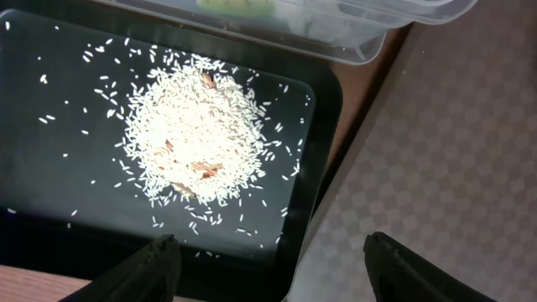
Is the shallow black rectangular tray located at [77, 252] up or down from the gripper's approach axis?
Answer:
down
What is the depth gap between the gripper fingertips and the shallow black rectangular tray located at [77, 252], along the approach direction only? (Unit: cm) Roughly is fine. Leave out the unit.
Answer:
9
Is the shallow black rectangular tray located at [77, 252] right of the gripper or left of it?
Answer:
left
